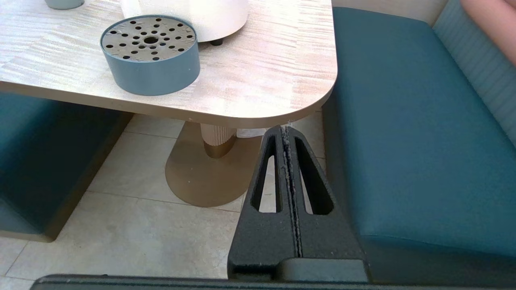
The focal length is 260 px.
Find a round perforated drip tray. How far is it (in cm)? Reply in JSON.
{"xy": [149, 38], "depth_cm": 34.6}
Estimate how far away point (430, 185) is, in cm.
66.5
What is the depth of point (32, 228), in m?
0.805
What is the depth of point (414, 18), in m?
1.373
